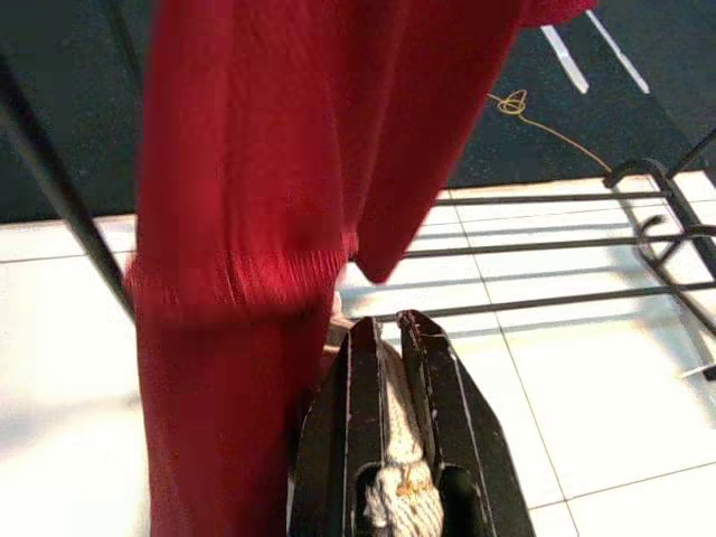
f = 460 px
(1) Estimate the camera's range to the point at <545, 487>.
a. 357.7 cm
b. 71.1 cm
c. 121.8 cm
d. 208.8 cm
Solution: b. 71.1 cm
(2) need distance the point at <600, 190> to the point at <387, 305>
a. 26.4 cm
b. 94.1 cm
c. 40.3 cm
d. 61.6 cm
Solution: d. 61.6 cm
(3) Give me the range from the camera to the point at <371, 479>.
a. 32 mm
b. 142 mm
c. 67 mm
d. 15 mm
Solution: c. 67 mm
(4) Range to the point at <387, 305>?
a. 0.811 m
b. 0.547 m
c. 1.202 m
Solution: a. 0.811 m
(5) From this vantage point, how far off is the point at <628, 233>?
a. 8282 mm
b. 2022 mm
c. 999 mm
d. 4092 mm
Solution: c. 999 mm
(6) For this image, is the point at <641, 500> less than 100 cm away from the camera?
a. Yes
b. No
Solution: a. Yes
